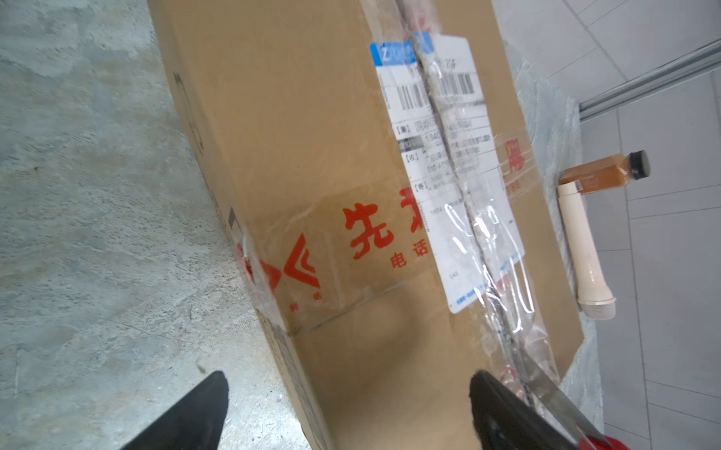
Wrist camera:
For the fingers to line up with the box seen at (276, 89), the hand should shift 2.5 cm to the left.
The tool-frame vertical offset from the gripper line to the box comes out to 9.2 cm up.
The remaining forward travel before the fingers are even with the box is 4.3 cm.
